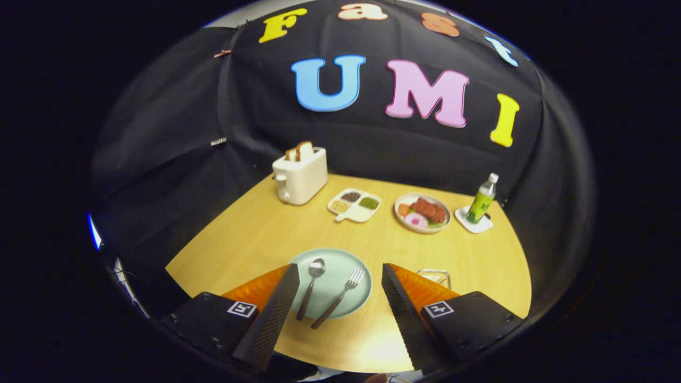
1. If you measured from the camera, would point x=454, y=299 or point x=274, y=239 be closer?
Point x=454, y=299.
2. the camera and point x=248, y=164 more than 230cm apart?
No.
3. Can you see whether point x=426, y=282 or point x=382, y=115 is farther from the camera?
Point x=382, y=115.
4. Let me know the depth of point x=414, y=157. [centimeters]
69.8cm.
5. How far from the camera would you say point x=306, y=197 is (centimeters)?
62.2cm.
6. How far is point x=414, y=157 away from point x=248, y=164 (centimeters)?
90.2cm.
